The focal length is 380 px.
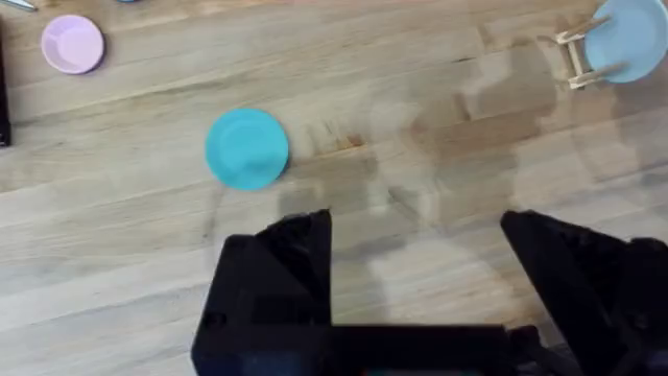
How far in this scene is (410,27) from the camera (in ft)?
1.832

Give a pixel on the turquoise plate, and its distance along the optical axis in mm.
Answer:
[247,148], 538 mm

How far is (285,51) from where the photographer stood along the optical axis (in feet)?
1.793

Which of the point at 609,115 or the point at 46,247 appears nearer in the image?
the point at 46,247

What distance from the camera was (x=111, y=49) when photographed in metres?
0.530

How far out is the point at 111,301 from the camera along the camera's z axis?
53.1cm

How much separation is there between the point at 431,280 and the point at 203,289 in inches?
13.03

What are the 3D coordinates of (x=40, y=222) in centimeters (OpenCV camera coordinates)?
(-40.2, 4.3, 52.4)

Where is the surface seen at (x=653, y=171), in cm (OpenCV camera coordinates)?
(49.6, -3.1, 58.3)

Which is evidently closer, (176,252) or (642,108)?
(176,252)

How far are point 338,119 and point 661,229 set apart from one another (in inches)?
20.59

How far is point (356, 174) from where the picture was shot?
553 mm

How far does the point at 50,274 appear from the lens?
0.525 m

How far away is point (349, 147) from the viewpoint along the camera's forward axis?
1.813 feet

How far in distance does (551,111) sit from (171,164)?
0.564m

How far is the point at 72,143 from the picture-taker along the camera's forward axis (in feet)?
1.729

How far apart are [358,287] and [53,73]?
20.54 inches
